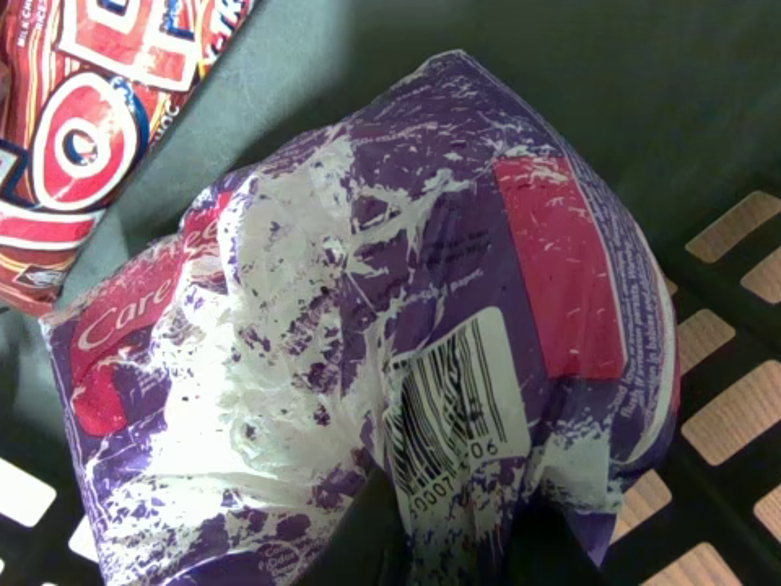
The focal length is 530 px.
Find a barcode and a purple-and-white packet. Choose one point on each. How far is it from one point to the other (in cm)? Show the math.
Barcode: at (445, 425), depth ≈ 6.9 cm
Purple-and-white packet: at (485, 384), depth ≈ 6.9 cm
Offset in the image plane ≈ 0.8 cm
Depth offset = 6.9 - 6.9 = 0.0 cm
Total distance = √(offset in the image plane² + depth offset²) = √(0.8² + 0.0²) = 0.8 cm
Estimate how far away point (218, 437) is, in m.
0.085
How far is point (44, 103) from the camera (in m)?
0.135
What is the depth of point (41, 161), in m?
0.139
